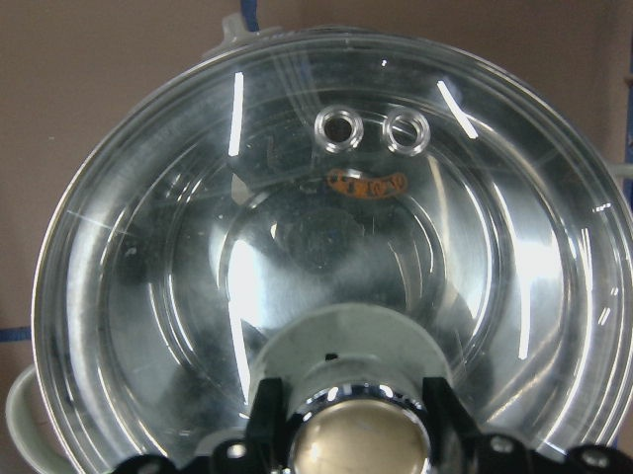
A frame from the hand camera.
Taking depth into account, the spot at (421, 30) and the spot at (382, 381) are 9 in apart.
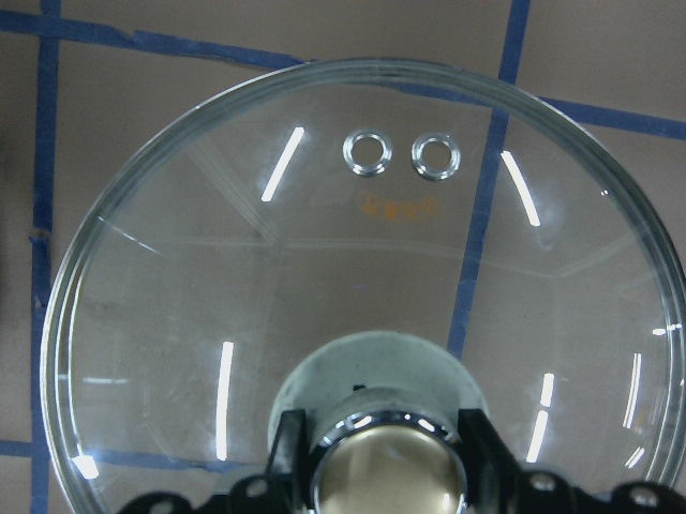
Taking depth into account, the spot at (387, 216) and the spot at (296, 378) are 5 in apart.
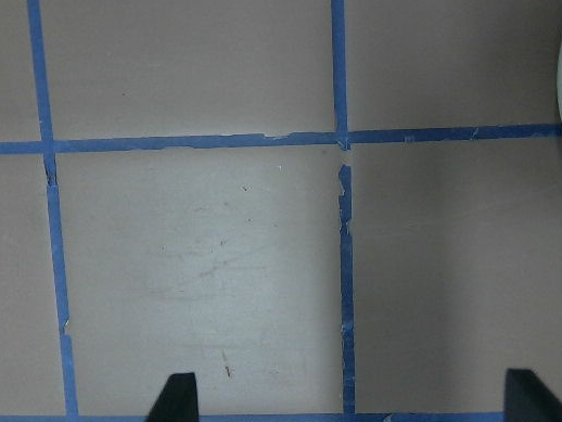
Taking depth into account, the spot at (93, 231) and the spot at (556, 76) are 15 in apart.
